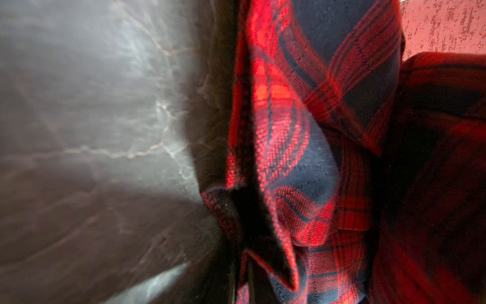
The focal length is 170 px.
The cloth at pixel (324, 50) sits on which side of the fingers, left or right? right
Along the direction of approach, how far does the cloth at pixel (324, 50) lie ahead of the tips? 3.3 cm
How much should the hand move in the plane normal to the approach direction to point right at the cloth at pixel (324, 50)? right by 4.2 cm and up by 9.1 cm
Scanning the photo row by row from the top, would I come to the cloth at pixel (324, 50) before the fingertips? yes
